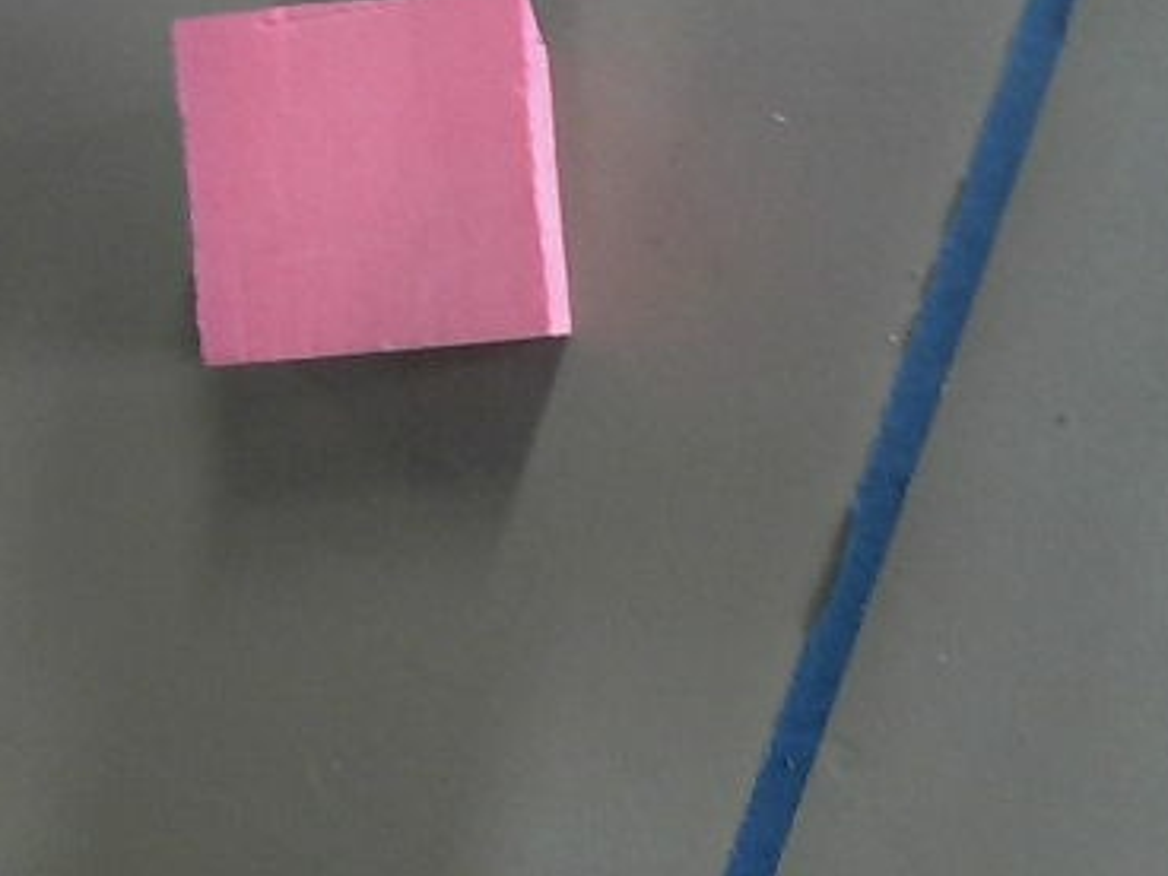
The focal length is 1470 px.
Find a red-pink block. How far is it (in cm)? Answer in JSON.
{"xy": [376, 211], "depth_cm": 25.3}
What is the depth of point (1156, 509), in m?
0.306
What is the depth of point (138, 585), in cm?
31.8
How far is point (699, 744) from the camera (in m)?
0.312
